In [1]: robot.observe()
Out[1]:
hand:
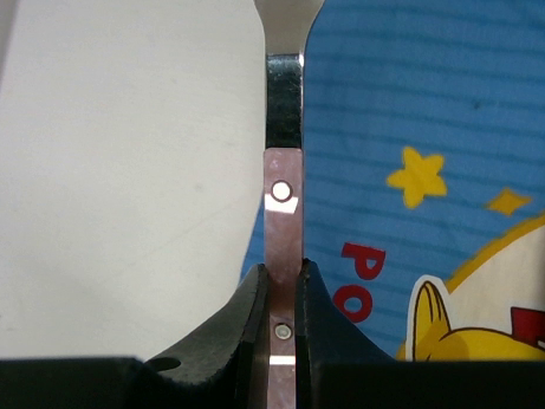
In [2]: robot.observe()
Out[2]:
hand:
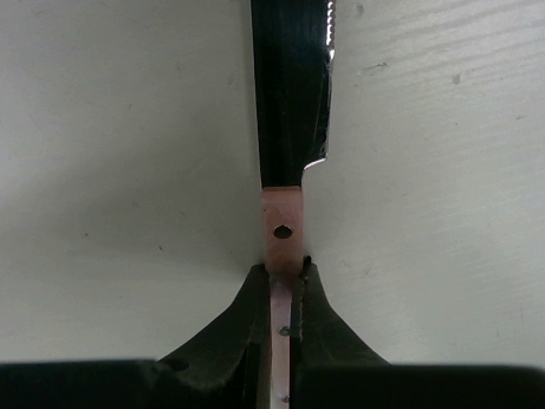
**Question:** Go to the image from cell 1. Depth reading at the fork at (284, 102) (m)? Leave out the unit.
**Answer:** 0.132

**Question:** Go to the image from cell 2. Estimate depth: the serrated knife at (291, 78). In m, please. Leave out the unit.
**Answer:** 0.106

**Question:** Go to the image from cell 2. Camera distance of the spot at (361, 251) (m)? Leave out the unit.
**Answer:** 0.147

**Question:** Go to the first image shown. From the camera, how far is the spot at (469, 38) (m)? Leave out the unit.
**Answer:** 0.201

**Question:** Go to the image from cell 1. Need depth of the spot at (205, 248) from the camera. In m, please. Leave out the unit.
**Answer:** 0.289

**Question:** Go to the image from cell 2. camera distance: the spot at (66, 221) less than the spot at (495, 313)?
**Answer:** yes

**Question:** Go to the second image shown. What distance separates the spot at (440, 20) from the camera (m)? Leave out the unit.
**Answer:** 0.102

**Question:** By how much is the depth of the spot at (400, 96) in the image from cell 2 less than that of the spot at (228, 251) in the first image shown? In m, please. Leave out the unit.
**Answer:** 0.166

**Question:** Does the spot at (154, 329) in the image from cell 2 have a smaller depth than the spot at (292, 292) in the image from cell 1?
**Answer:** no

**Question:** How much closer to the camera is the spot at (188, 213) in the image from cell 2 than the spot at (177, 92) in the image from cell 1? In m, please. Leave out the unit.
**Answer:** 0.174

